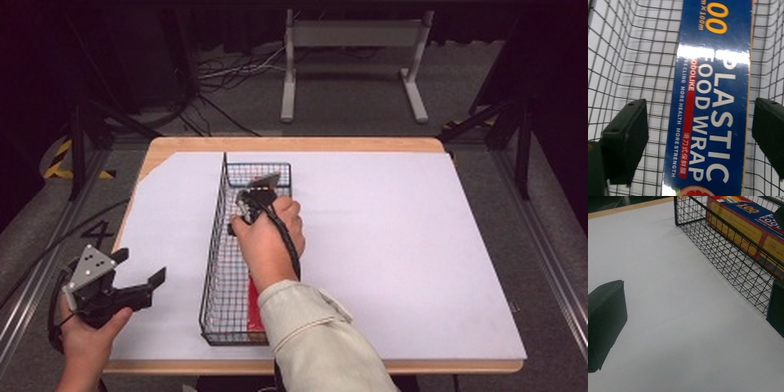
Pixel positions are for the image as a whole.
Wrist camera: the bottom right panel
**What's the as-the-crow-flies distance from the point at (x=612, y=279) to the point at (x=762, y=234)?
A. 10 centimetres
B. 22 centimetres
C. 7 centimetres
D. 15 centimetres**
B.

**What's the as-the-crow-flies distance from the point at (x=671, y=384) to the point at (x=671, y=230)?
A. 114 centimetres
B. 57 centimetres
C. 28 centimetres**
C.

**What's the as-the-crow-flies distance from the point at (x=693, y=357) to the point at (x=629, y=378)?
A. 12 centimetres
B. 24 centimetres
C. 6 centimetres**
C.

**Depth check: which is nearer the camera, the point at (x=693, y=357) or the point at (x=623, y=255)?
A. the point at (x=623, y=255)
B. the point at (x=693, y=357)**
B.

